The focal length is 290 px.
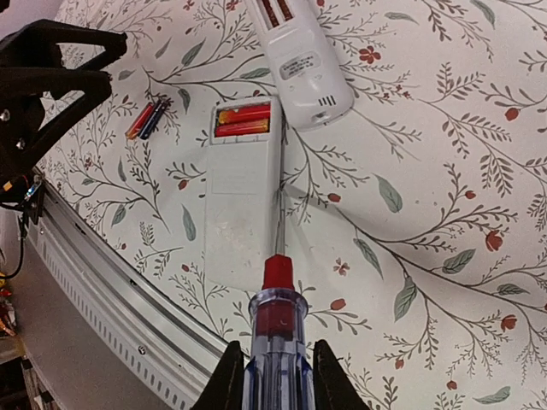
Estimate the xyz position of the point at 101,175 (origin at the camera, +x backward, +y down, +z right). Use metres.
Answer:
(-0.287, -0.031, -0.195)

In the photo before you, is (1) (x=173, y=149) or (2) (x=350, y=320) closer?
(2) (x=350, y=320)

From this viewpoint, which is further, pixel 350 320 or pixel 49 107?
pixel 49 107

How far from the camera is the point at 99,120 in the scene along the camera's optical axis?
29.2 centimetres

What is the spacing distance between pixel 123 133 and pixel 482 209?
318 mm

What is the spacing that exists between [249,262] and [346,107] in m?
0.119

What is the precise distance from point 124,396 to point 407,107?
432 millimetres

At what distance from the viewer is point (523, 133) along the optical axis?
131mm

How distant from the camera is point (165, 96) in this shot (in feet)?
0.804

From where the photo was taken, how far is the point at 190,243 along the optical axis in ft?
0.757

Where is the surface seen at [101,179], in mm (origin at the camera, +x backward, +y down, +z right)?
(-287, -27, -195)

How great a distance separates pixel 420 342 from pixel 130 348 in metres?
0.287

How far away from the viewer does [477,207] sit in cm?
14.5

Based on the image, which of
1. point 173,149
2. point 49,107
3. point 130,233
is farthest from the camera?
point 49,107

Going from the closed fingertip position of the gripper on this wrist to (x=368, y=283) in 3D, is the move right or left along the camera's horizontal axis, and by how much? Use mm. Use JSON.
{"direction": "right", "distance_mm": 58}

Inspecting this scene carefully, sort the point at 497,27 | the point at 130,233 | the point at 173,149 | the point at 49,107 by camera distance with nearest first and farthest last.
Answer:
the point at 497,27
the point at 173,149
the point at 130,233
the point at 49,107

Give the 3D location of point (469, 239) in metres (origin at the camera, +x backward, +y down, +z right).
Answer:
(-0.147, 0.022, 0.116)

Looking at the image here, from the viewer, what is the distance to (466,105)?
14.7 cm

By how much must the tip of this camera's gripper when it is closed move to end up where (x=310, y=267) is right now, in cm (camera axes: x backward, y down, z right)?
(-9.6, -1.0, 2.2)

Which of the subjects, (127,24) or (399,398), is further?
(127,24)

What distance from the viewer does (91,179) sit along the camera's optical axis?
29.7cm

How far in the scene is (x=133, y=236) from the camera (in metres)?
0.261

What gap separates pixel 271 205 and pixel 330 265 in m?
0.054

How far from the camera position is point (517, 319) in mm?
131

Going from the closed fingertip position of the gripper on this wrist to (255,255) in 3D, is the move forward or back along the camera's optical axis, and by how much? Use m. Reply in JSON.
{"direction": "forward", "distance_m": 0.097}

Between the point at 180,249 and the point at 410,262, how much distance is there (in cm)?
17.8

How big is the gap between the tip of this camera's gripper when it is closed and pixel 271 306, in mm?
18
